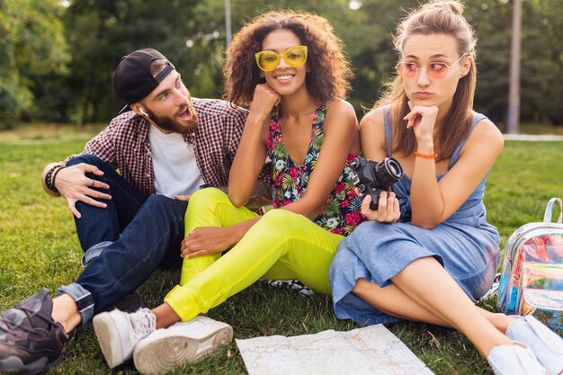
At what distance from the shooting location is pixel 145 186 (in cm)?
327

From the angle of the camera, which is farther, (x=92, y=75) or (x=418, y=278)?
(x=92, y=75)

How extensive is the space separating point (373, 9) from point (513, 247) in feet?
90.5

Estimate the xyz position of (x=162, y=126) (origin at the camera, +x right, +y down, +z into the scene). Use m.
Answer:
(-0.67, -0.35, 3.13)

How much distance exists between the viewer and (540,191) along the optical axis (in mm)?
6445

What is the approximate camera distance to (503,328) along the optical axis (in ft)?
7.29

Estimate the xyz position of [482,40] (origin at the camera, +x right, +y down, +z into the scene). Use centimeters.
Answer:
(930, -682, 2564)

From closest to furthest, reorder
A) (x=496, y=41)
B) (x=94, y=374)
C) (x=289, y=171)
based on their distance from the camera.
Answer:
(x=94, y=374), (x=289, y=171), (x=496, y=41)

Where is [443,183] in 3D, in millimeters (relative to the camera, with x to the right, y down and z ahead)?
(729, -20, 2488)

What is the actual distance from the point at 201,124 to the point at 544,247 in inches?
73.7

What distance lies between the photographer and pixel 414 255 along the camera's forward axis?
2248mm

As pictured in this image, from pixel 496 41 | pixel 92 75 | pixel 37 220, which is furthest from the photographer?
pixel 92 75

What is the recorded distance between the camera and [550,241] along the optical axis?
246cm

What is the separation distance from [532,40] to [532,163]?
19987mm

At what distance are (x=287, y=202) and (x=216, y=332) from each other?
1.02 metres

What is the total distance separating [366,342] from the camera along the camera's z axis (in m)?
2.31

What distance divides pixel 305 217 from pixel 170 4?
88.7 feet

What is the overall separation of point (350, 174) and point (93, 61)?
92.6 ft

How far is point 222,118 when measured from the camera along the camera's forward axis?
3.19 metres

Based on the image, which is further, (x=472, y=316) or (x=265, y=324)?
(x=265, y=324)

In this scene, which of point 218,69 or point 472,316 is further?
point 218,69

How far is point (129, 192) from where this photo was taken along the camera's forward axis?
3.07 metres

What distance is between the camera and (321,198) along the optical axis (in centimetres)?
279
